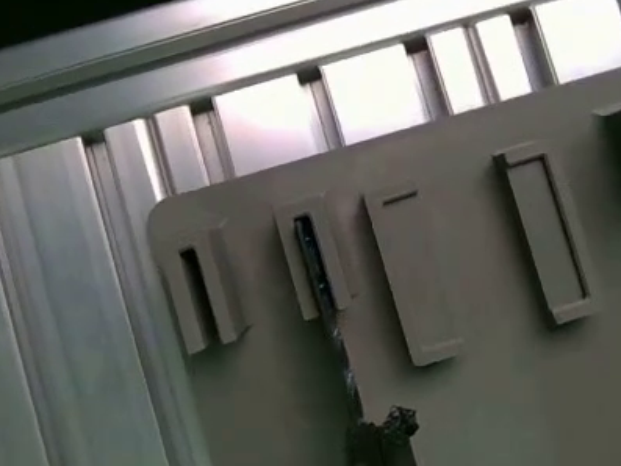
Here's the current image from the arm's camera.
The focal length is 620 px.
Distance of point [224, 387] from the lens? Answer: Roughly 21.5 centimeters from the viewpoint.
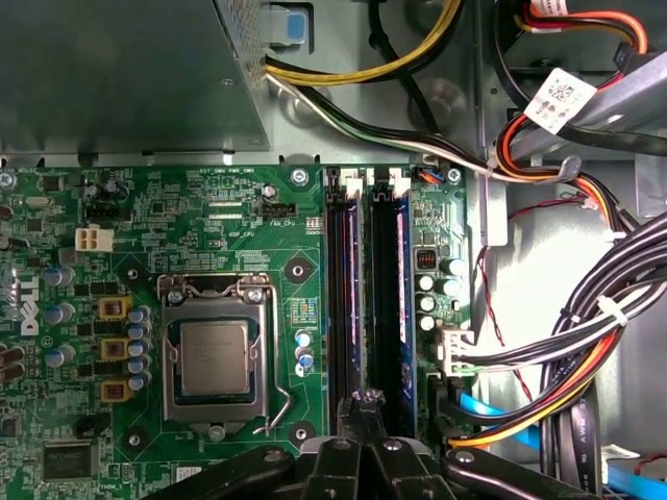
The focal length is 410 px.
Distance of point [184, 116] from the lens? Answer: Roughly 15.3 centimeters from the viewpoint.
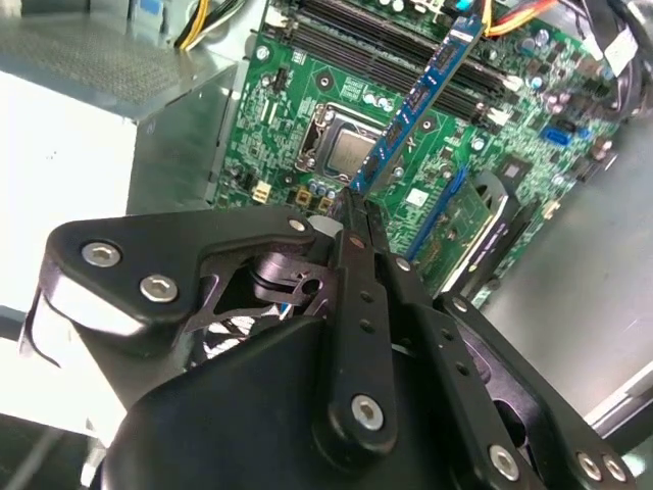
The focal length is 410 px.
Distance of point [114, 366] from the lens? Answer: Roughly 6.8 centimeters from the viewpoint.
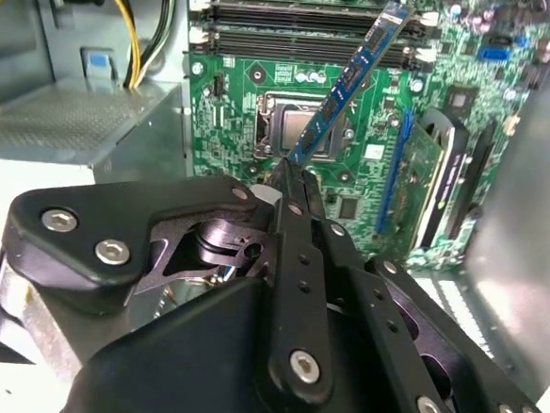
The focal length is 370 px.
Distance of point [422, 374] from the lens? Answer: Roughly 7.7 centimeters from the viewpoint.
